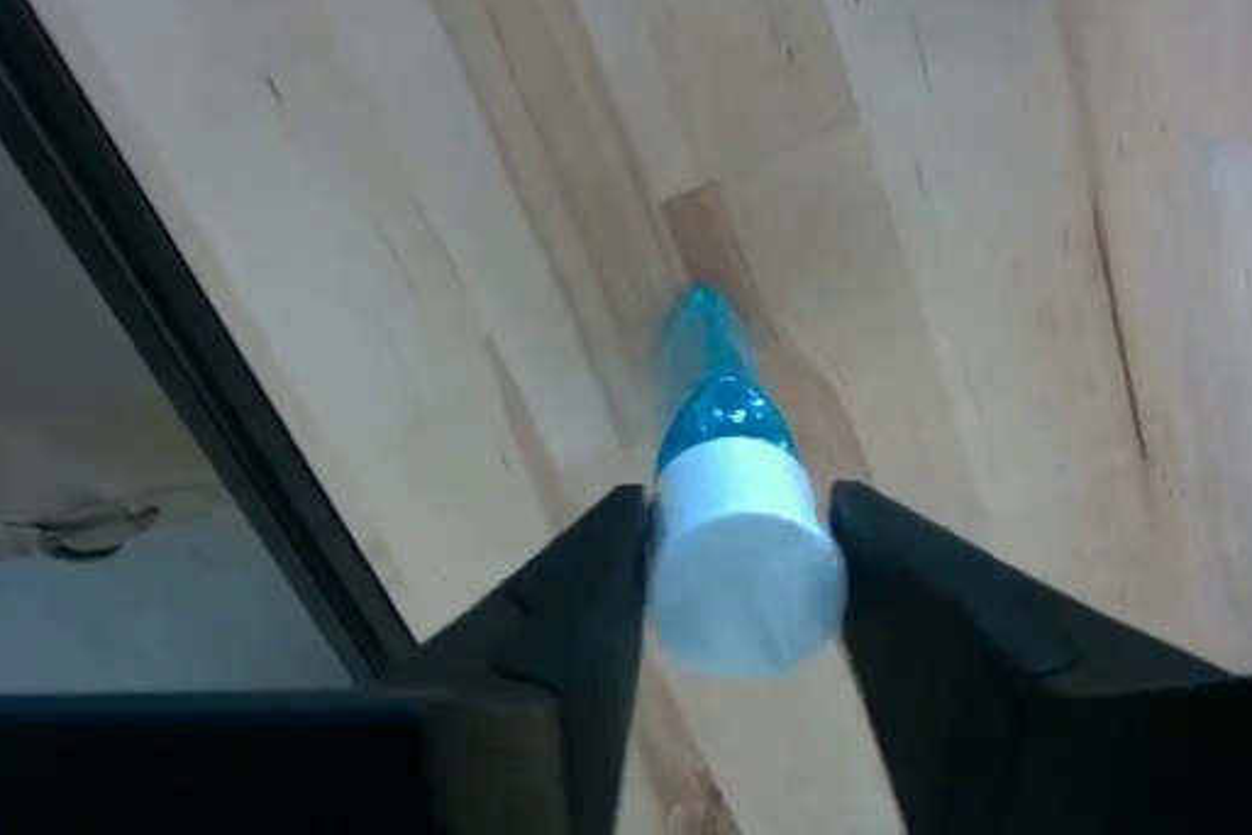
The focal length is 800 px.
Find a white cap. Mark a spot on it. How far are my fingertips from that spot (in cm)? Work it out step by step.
Where the fingertips would meet: pixel (753, 523), depth ≈ 10.9 cm
White cap: pixel (748, 562), depth ≈ 8.7 cm
Forward = object depth - fingertip depth = 8.7 - 10.9 = -2.2 cm
Right of the fingertips ≈ -0.3 cm
Down from the fingertips ≈ 0.1 cm
Straight-line distance = sqrt(forward^2 + right^2 + down^2) = sqrt((-2.2)^2 + (-0.3)^2 + 0.1^2) = 2.2 cm
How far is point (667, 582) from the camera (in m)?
0.088
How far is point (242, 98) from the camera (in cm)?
15.8
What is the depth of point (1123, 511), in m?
0.187
